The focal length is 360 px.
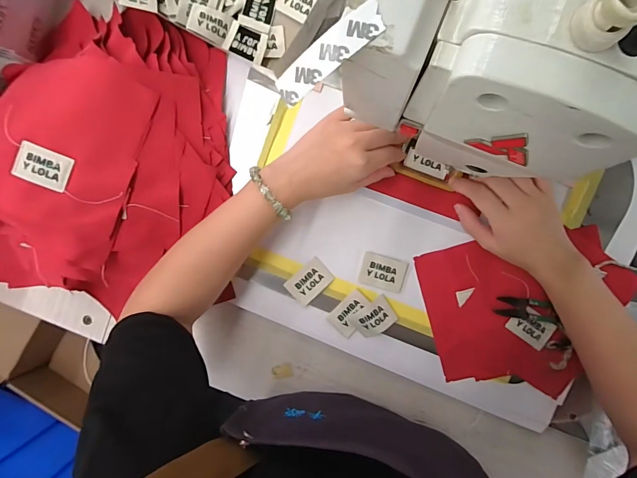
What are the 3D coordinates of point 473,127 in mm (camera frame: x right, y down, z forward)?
(86, -61, 196)

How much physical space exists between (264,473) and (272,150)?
1.031ft

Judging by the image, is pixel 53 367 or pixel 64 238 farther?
pixel 53 367

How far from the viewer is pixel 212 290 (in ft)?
1.18

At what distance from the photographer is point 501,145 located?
0.20 m

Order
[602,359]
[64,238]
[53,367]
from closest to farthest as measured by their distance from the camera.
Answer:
[602,359]
[64,238]
[53,367]

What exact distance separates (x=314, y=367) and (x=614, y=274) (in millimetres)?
352

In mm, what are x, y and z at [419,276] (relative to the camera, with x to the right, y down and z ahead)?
(116, 43, 409)

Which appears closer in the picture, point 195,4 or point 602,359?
point 602,359

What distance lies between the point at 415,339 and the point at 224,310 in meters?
0.23

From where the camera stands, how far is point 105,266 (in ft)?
1.34

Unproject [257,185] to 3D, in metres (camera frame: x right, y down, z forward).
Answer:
(-0.059, -0.053, 0.356)

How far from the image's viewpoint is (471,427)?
43.2cm

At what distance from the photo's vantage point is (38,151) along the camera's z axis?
357 mm

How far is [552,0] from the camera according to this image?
14.3 centimetres

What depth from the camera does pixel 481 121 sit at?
18.8 centimetres

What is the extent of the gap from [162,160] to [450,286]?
345 millimetres

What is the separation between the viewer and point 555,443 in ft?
1.37

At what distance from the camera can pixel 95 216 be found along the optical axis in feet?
1.23

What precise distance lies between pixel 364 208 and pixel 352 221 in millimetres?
20

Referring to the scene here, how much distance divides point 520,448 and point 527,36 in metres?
0.46

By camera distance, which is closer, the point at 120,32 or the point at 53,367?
the point at 120,32

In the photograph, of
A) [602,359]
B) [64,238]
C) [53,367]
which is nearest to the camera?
[602,359]
